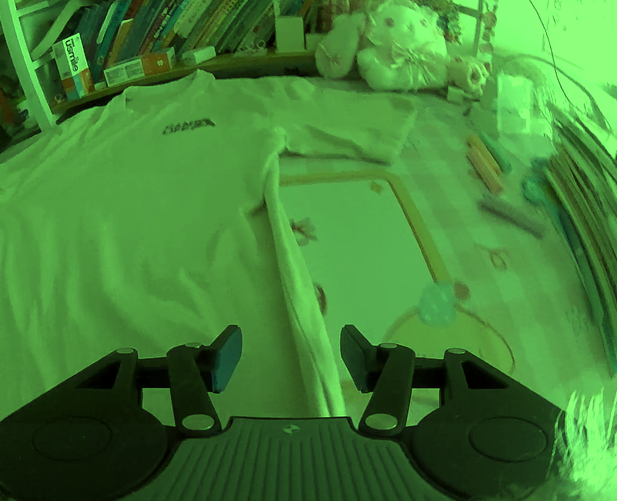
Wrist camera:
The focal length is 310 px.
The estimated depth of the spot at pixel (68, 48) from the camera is 37.6 cm.
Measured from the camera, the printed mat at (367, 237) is 24.5 cm away.
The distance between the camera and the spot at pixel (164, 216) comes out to 26.2 cm.
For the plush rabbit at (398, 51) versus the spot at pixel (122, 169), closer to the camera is the spot at pixel (122, 169).
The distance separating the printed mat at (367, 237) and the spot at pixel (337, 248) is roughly 2.7 cm.
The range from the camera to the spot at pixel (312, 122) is 37.4 cm.
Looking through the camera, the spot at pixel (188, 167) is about 31.2 cm away.
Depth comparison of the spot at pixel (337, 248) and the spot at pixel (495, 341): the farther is the spot at pixel (337, 248).
